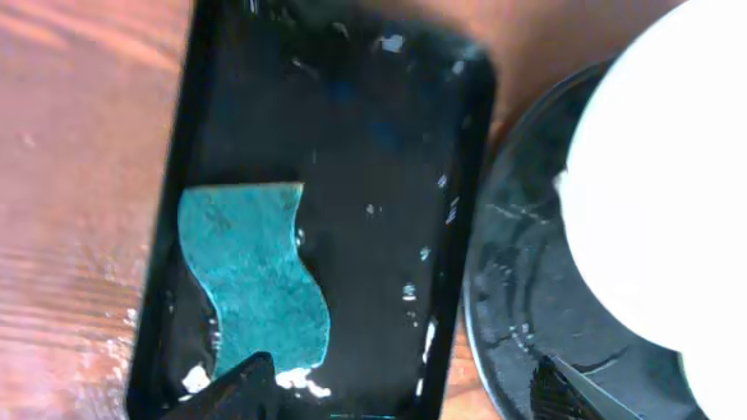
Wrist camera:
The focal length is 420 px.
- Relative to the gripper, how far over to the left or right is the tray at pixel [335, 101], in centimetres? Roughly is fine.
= left 5
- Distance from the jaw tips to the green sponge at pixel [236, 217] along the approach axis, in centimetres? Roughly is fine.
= 16
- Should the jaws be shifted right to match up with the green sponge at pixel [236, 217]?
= No.
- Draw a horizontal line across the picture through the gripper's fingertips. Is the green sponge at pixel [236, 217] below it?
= No.
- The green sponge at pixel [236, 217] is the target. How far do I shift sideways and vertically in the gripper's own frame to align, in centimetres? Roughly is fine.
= left 10 and down 3
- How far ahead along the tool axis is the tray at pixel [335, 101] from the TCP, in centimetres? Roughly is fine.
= 22
